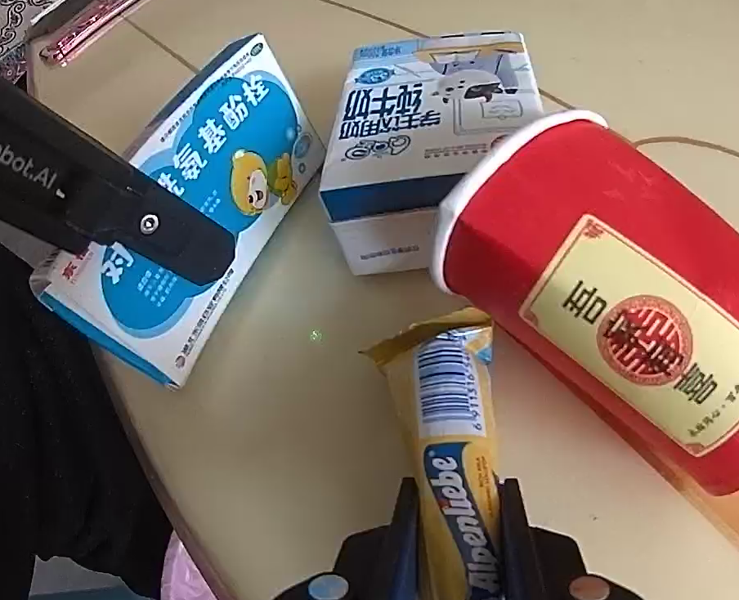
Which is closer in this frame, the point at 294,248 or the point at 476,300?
the point at 476,300

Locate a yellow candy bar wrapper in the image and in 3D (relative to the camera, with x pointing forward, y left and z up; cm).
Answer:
[454, 421], at (10.9, -1.9, -2.7)

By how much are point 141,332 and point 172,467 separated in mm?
45

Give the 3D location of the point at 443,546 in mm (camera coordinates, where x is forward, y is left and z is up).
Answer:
(95, -14, -51)

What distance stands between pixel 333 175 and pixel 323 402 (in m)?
0.066

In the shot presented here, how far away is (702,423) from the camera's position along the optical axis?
0.255 ft

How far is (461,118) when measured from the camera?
0.138m

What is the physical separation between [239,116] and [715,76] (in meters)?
0.229

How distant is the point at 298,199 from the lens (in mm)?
197

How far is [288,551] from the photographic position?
128 millimetres

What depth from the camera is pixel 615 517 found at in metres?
0.111

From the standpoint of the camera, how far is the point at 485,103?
139 millimetres

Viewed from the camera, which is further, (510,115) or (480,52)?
(480,52)

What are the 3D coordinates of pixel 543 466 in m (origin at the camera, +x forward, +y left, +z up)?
(0.124, -0.046, -0.044)

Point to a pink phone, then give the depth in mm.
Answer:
(97, 16), 439 mm

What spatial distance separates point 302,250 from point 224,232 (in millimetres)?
41

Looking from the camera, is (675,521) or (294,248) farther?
(294,248)

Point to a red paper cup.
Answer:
[638, 324]

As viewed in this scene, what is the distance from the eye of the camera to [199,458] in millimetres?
149

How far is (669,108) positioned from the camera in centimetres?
18.9
